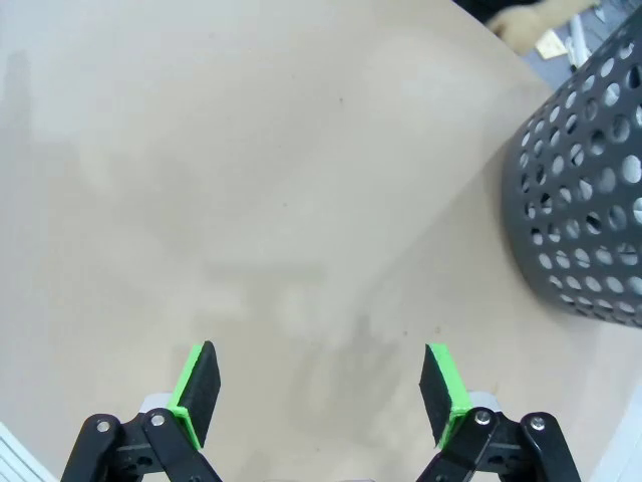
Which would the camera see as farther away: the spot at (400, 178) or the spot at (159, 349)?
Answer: The more distant is the spot at (400, 178).
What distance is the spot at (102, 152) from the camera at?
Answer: Estimated at 23.0cm.
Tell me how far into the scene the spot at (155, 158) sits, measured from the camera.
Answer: Looks like 23.8cm.
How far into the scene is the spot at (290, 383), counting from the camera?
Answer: It's roughly 23.6cm from the lens.
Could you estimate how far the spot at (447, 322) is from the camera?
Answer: Close to 26.2cm.
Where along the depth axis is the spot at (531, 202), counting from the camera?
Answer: Estimated at 23.3cm.
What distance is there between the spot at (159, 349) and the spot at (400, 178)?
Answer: 21.4cm or so.
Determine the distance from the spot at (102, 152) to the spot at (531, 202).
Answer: ~31.9cm
